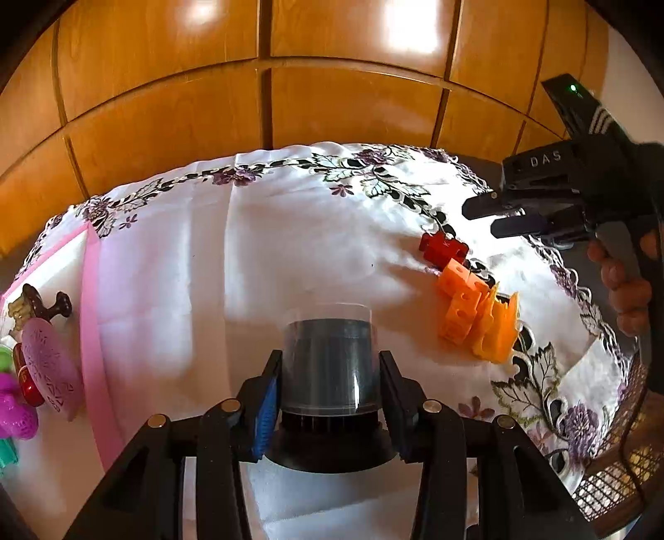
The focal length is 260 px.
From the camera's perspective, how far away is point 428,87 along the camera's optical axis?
1.254 feet

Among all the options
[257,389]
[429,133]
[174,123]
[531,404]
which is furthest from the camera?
[429,133]

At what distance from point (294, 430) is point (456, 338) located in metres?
0.124

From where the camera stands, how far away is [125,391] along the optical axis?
0.113 meters

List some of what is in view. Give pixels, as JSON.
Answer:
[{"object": "clear-lidded black canister", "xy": [330, 365]}]

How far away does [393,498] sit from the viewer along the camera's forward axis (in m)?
0.095

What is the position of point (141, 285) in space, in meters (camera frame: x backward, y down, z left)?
(-0.169, -0.005, 0.155)

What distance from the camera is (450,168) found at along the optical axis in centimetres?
37.3

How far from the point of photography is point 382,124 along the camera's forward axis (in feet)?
1.420

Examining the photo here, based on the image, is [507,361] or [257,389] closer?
[257,389]

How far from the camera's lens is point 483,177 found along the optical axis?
384 millimetres

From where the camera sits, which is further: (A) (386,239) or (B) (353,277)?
(A) (386,239)

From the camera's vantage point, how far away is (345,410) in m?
0.084

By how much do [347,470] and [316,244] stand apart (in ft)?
0.585

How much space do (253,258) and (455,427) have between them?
181 mm

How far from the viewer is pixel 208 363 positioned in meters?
0.137

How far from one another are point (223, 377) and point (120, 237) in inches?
8.31

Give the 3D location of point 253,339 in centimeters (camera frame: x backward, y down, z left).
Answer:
(-15.2, 3.1, 4.8)
